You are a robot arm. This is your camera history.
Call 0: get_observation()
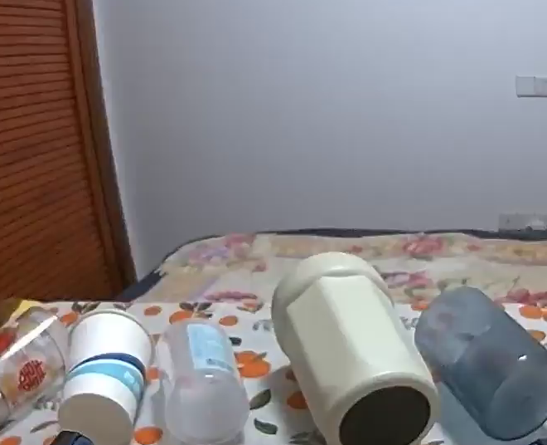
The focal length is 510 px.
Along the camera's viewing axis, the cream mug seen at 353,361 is 0.9 feet out.
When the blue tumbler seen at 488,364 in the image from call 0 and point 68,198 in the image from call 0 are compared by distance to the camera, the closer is the blue tumbler seen at 488,364 in the image from call 0.
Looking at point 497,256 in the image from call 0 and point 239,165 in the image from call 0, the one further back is point 239,165 in the image from call 0.
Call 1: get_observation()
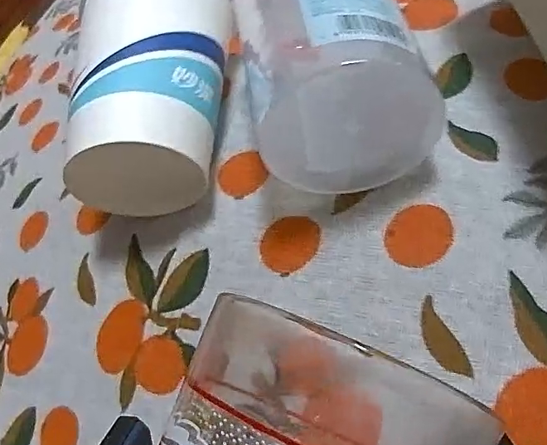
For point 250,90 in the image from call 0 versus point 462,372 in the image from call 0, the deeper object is point 250,90 in the image from call 0.
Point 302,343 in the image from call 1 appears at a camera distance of 0.3 feet.
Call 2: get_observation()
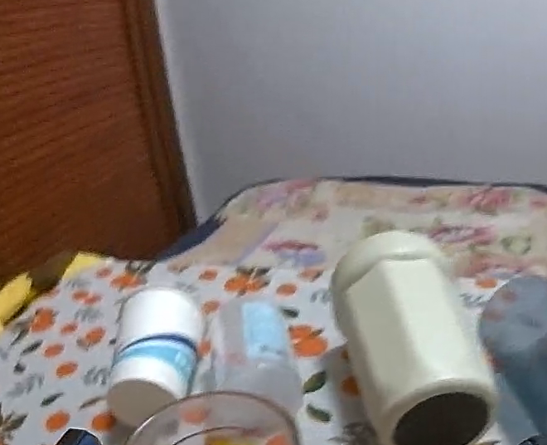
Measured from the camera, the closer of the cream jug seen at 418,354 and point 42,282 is the cream jug seen at 418,354.
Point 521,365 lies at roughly 0.9 feet from the camera.
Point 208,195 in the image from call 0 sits 8.0 feet from the camera.
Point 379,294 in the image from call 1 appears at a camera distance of 0.5 feet.
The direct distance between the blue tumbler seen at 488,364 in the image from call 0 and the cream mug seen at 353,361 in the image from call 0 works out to 0.3 feet.
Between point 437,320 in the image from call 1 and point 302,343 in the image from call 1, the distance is 0.2 feet.
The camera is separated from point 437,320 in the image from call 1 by 0.4 feet.
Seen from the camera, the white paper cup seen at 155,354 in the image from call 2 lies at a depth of 1.0 feet.
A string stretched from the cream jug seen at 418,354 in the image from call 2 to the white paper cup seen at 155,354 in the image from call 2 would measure 0.5 feet.
